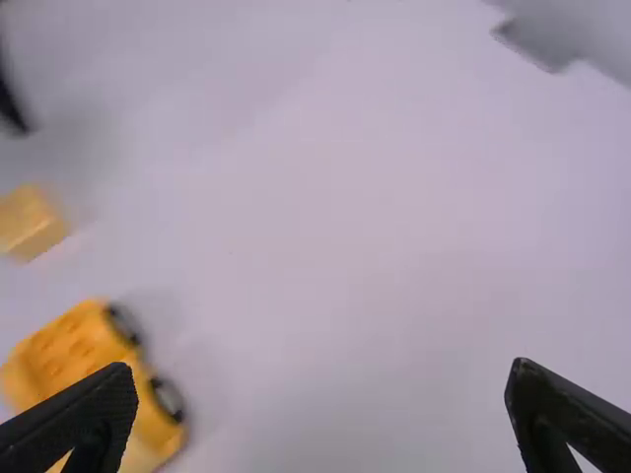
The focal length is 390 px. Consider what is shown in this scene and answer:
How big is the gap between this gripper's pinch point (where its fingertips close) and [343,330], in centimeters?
13.2

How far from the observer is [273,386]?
213 mm

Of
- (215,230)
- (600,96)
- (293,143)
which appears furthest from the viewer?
(600,96)

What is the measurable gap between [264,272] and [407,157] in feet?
0.424

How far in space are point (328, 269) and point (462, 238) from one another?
0.292 feet

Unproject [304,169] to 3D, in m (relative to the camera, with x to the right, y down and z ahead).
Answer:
(-0.009, -0.049, 0.269)

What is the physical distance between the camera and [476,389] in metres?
0.213

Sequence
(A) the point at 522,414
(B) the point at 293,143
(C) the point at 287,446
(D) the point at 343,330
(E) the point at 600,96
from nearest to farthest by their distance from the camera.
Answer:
(A) the point at 522,414 → (C) the point at 287,446 → (D) the point at 343,330 → (B) the point at 293,143 → (E) the point at 600,96

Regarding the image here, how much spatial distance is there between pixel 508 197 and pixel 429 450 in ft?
0.551

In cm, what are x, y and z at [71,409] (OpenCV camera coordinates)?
(-4.6, 3.2, 7.2)

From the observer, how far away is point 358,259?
9.55 inches

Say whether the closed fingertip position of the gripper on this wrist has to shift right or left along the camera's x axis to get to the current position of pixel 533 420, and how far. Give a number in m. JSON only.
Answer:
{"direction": "right", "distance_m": 0.046}

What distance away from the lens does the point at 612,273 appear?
0.788ft

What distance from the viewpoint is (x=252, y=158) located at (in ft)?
0.894

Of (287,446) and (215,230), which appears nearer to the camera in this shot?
(287,446)

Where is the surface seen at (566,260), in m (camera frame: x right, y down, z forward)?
(0.159, 0.012, 0.243)

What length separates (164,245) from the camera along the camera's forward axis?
0.806 feet

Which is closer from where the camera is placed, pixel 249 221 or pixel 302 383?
pixel 302 383

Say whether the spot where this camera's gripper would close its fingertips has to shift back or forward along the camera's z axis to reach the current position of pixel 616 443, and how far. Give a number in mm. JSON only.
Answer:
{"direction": "back", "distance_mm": 34}

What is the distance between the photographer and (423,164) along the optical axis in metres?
0.272

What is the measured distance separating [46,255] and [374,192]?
0.215 m

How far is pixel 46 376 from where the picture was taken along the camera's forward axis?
192 millimetres

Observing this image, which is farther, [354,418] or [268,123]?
[268,123]

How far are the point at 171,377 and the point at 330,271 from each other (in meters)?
0.110

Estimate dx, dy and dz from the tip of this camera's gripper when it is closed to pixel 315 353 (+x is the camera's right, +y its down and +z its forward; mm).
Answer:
(-2, 29, 125)

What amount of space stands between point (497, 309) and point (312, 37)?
25.5cm

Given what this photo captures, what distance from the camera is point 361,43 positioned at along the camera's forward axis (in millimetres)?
319
